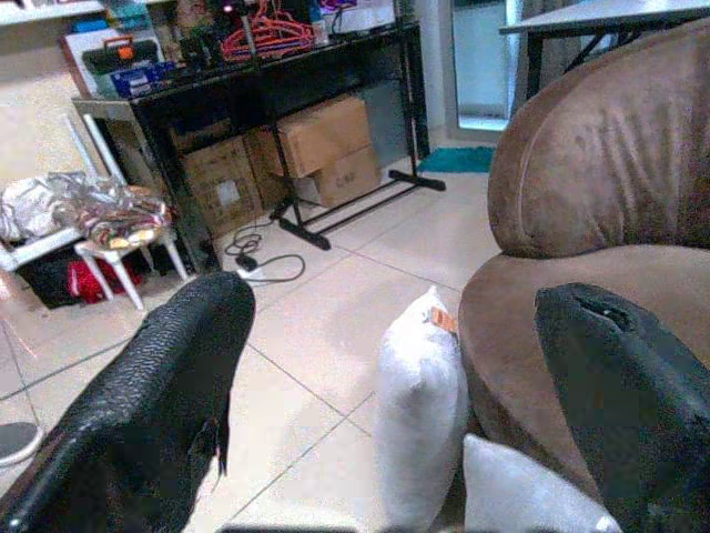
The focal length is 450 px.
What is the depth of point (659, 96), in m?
0.74
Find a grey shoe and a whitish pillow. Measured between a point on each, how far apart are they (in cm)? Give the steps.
Grey shoe: at (20, 438), depth ≈ 116.8 cm
Whitish pillow: at (423, 393), depth ≈ 64.2 cm
Offset in the image plane ≈ 100.7 cm
Depth offset = 116.8 − 64.2 = 52.6 cm
Total distance = √(offset in the image plane² + depth offset²) = √(100.7² + 52.6²) = 113.6 cm
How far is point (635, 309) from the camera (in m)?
0.08
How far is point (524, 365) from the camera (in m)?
0.61
